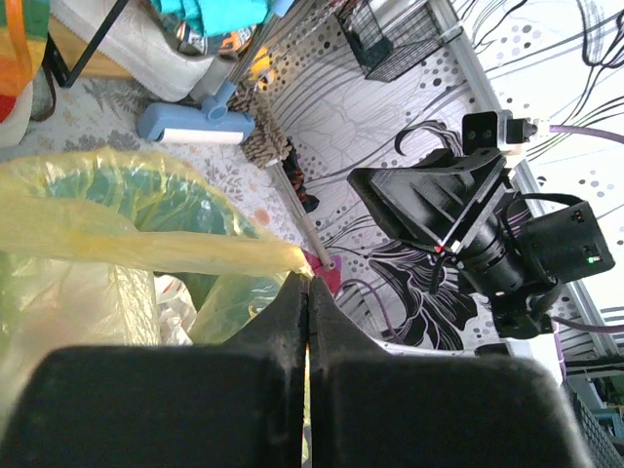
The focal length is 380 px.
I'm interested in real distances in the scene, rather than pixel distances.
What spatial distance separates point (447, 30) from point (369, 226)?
43.0cm

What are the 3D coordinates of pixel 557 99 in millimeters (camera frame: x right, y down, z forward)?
(425, -243, 647)

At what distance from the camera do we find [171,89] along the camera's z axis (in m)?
0.628

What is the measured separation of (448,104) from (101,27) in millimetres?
602

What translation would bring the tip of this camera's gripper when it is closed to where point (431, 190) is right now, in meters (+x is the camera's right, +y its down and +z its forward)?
(0.087, -0.051, 0.119)

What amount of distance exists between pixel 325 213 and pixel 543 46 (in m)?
0.552

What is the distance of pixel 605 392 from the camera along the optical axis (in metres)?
0.704

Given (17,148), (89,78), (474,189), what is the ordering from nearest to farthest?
(474,189)
(17,148)
(89,78)

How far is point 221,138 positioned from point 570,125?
0.625 metres

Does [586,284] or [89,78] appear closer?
[89,78]

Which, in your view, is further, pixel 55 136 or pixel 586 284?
pixel 586 284

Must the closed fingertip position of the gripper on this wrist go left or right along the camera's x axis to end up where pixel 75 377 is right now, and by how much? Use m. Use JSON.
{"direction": "left", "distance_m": 0.019}

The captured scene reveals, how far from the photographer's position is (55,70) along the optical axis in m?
0.536

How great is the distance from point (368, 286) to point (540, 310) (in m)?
0.637

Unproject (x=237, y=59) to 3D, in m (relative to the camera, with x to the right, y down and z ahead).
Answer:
(-0.125, -0.305, 0.637)

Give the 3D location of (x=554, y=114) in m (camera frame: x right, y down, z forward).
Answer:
(0.425, -0.220, 0.655)

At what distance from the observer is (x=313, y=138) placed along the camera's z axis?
927 millimetres

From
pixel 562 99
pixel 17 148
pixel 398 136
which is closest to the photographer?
pixel 17 148

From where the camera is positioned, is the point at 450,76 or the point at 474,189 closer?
the point at 474,189

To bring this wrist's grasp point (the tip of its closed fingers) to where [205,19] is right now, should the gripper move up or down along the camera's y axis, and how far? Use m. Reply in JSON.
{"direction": "up", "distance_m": 0.291}

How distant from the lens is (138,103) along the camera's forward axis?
634 mm

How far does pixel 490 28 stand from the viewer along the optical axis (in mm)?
670

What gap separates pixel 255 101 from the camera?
0.802 metres

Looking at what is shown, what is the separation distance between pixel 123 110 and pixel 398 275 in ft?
2.161

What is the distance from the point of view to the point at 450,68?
2.374 ft

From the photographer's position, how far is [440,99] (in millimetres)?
750

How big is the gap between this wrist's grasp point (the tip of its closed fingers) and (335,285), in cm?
73.2
